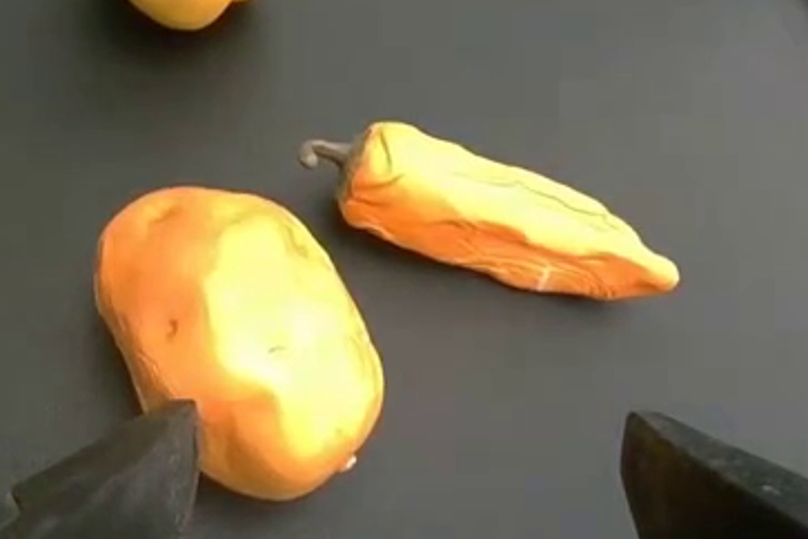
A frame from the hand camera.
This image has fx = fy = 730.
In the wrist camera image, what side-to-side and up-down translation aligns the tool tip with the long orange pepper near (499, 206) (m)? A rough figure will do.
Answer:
0.04 metres right, 0.00 metres up
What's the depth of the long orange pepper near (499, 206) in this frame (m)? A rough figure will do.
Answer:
approx. 0.24 metres
